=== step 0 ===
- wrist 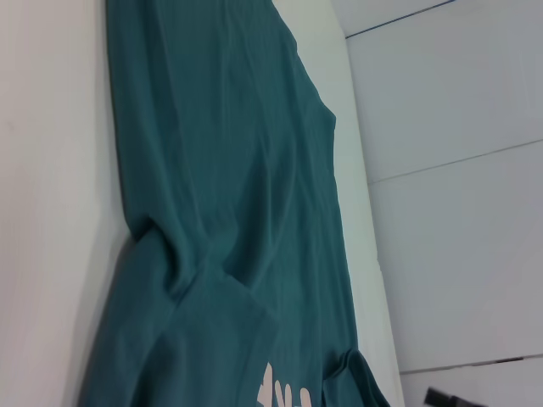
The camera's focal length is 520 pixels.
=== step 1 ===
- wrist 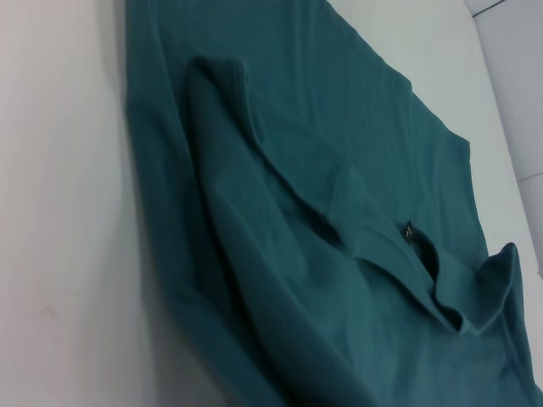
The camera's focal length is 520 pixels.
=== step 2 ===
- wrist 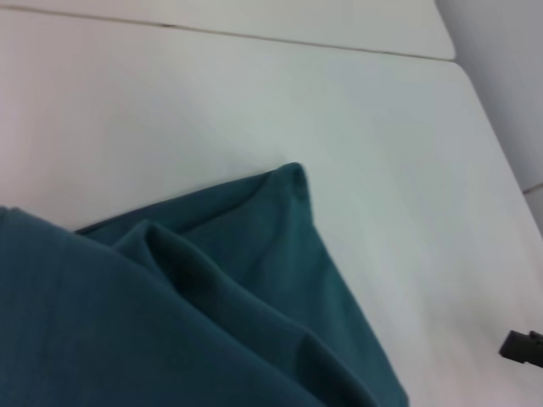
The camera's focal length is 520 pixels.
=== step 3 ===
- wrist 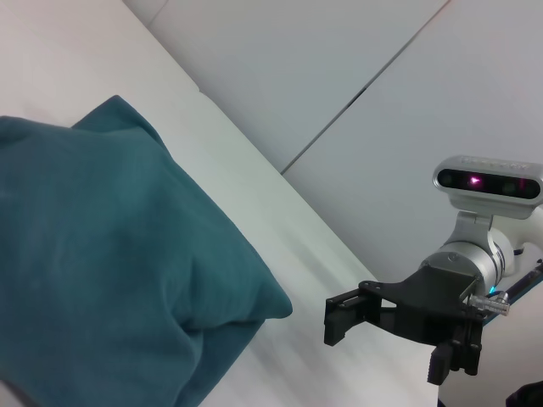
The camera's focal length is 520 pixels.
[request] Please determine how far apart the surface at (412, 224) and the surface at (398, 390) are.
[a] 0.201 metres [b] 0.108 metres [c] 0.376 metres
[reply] [c] 0.376 metres
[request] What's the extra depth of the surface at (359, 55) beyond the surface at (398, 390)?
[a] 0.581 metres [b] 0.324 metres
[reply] [b] 0.324 metres
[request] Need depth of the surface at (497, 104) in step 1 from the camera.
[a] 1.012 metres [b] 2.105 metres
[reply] [a] 1.012 metres
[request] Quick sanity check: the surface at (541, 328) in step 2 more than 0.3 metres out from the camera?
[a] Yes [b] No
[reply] [a] Yes
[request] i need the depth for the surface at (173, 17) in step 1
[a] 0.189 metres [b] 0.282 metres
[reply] [b] 0.282 metres
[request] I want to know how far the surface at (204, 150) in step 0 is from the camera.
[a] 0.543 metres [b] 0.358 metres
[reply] [b] 0.358 metres
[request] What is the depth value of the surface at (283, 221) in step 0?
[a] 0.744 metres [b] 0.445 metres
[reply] [b] 0.445 metres
